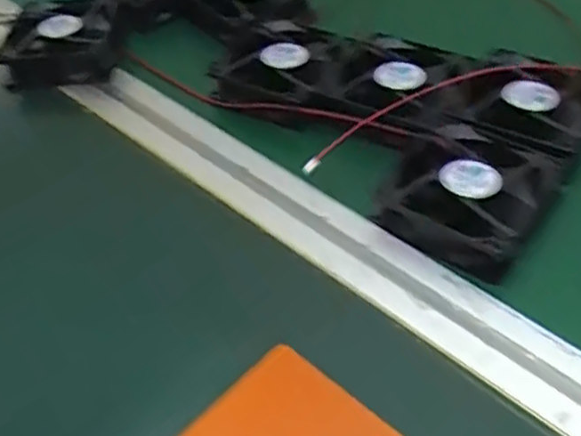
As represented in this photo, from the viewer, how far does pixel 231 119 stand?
1.624ft

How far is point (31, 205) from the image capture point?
2.107 feet

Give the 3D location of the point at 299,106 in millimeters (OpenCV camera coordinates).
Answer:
(6, -71, 443)

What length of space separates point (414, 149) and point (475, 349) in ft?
0.427

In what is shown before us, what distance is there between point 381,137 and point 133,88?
173 mm

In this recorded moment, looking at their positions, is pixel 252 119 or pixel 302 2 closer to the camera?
pixel 252 119

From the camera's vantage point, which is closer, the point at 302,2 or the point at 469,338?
the point at 469,338

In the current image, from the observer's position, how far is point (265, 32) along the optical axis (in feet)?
1.689

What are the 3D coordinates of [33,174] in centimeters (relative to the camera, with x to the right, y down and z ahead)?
(-23.2, -3.9, 63.5)

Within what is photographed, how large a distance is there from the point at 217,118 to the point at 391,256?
0.597ft

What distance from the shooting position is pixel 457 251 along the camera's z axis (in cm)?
36.6

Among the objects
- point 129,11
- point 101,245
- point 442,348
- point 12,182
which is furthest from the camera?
point 101,245

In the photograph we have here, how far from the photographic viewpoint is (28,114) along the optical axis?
55.4 centimetres

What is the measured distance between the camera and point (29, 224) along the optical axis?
2.165 ft

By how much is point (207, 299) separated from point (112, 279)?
0.107 meters

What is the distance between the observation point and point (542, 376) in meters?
0.319

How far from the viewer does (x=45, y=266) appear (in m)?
0.709

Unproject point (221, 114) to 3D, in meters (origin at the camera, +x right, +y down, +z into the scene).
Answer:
(-0.049, -0.073, 0.495)

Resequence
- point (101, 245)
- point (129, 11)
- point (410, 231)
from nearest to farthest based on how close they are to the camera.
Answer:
point (410, 231), point (129, 11), point (101, 245)

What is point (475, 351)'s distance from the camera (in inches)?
12.82

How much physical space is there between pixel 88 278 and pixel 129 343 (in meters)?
0.141

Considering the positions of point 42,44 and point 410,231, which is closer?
point 410,231

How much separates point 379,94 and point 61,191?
1.082 feet
